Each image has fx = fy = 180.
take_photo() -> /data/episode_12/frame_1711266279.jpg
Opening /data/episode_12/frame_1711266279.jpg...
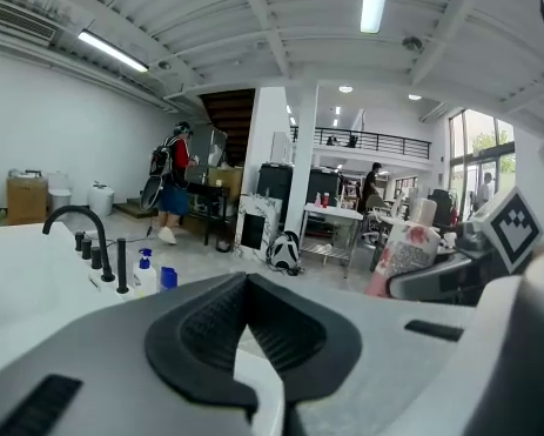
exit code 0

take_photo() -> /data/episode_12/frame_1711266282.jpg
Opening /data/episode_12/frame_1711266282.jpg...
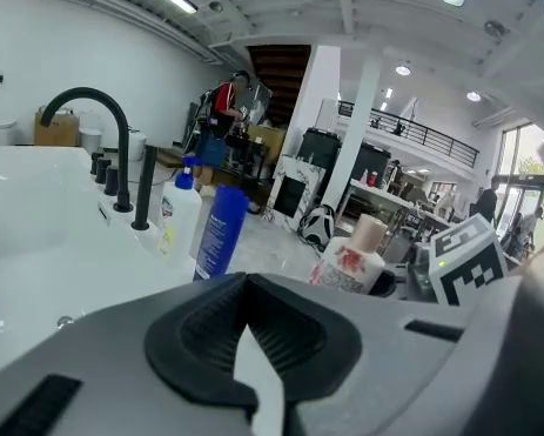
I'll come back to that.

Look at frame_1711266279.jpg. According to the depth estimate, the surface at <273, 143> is 3.9 metres from the camera.
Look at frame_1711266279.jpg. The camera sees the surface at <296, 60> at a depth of 2.1 metres.
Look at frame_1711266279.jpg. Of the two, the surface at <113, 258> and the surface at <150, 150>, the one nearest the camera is the surface at <113, 258>.
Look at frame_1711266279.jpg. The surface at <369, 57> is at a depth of 1.7 metres.
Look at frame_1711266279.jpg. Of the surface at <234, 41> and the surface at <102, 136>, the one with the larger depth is the surface at <102, 136>.
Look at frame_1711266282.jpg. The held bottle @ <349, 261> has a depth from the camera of 0.2 metres.
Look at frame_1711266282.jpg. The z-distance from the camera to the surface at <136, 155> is 2.5 metres.
